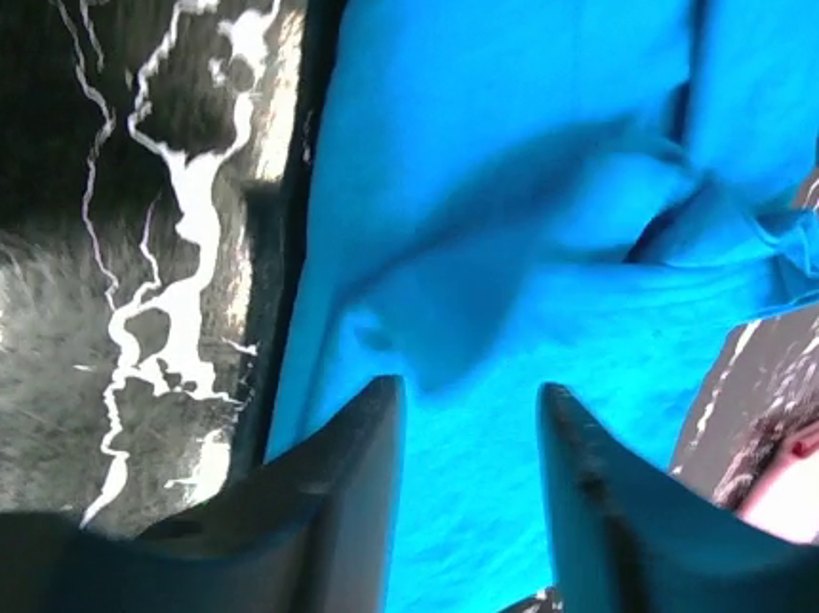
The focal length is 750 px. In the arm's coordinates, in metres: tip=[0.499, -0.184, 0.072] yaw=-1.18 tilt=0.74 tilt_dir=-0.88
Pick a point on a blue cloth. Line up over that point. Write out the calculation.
Blue cloth: at (600, 33)
Spot straight below the gripper: (355, 295)
Error right in the picture ≈ 0.078 m
Error up in the picture ≈ 0.045 m
Picture right, in the arm's axes = (cos(yaw), sin(yaw)) = (cos(-1.18), sin(-1.18)) = (0.381, -0.925)
Picture up, in the arm's axes = (-sin(yaw), cos(yaw)) = (0.925, 0.381)
Move = error right · picture right + error up · picture up = 0.078 · (0.381, -0.925) + 0.045 · (0.925, 0.381) = (0.071, -0.055) m
Target = tip + move = (0.499, -0.184) + (0.071, -0.055) = (0.570, -0.239) m
Length of the move = √(0.071² + (-0.055)²) = 0.090 m
Lined up already (within 0.02 m)? 0.090 ≥ 0.02, so no
